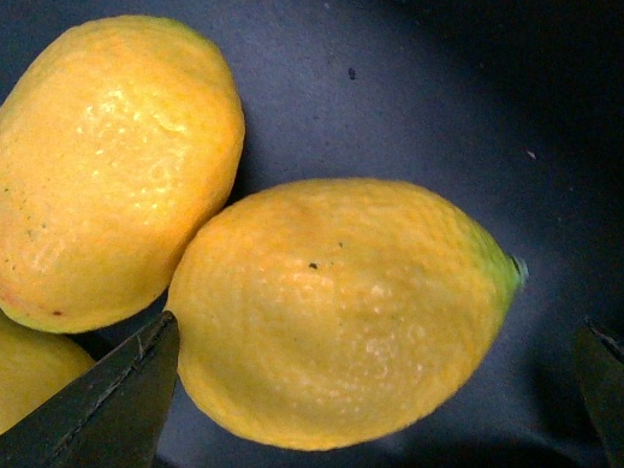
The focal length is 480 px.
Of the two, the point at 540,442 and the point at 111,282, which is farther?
the point at 540,442

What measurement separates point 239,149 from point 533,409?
122mm

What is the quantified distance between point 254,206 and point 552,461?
132mm

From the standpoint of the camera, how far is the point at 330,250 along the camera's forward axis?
0.092m

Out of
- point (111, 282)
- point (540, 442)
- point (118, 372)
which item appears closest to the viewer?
point (118, 372)

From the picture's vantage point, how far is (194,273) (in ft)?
0.339

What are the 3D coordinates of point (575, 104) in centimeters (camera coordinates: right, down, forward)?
(7.9, -3.9, 13.8)

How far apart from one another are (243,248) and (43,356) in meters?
0.071

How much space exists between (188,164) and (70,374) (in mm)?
70

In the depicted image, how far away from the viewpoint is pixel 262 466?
0.150m

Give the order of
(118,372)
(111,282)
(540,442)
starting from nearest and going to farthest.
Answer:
(118,372), (111,282), (540,442)

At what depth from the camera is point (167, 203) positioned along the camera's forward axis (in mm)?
102

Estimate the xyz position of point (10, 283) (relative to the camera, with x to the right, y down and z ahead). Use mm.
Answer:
(-65, 11, 105)

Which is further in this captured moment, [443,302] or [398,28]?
[398,28]

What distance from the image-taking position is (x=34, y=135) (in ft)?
0.325

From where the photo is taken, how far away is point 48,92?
0.099 metres

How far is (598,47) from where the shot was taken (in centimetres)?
13.6

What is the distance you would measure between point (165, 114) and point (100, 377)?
0.169 feet

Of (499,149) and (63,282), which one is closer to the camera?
(63,282)

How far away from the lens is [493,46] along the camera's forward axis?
0.444 ft

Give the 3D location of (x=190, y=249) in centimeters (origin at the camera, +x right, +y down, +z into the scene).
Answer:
(-2.7, 0.3, 10.8)

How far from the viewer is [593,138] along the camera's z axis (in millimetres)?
140

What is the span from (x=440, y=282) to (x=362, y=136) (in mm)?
60
